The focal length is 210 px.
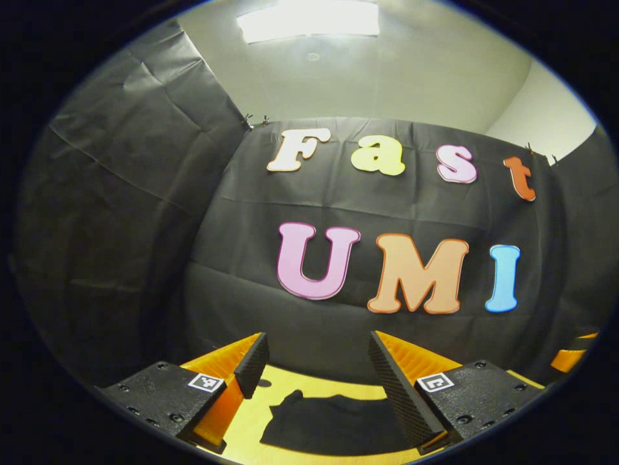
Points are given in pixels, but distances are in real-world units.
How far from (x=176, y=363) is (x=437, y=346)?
3.729 ft

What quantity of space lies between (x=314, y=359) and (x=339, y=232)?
49.5cm

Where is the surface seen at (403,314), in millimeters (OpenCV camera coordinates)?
(284, 285, 533)

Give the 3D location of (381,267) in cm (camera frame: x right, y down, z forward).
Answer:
(22.1, 12.3, 59.3)

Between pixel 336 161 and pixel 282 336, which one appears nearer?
pixel 282 336

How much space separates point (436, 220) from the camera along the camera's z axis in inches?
22.77

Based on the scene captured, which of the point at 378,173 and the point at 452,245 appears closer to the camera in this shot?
the point at 452,245

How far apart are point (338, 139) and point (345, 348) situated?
93.0 centimetres

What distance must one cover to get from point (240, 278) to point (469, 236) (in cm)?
82.7

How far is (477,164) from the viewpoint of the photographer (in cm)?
58.1

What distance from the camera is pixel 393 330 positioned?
527 millimetres

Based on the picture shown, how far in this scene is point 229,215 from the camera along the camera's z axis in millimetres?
836

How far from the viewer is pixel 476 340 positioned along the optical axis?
0.42m

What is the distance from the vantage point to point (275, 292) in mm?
663

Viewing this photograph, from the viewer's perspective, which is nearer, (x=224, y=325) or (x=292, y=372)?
(x=292, y=372)

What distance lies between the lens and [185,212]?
787 millimetres

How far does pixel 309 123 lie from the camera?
0.93 metres
